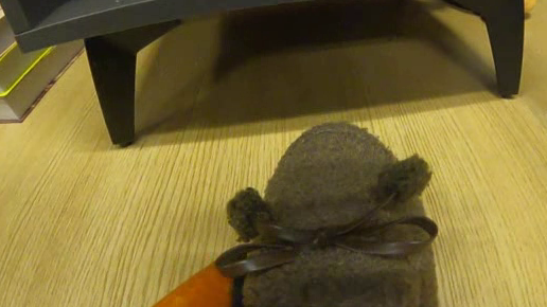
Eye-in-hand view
Prompt: Tell me the distance between the camera and the surface at <328, 96>. Round it.
Response: ~0.25 m

Prompt: Is the surface at <35, 211> at less than 0.48 m from the camera?
Response: yep

Prompt: How far away does the surface at <28, 304> sit from the point where this was shot? Round it.
Response: ~0.15 m

Prompt: what is distance of the surface at <392, 140> to the camera
Round it.
Response: ~0.21 m

Prompt: What's the distance between the surface at <35, 211> and the surface at <458, 164>? Round it.
Response: ~0.28 m

Prompt: I need to know which of the surface at <458, 164> and the surface at <477, 216> is farther from the camera.
Response: the surface at <458, 164>

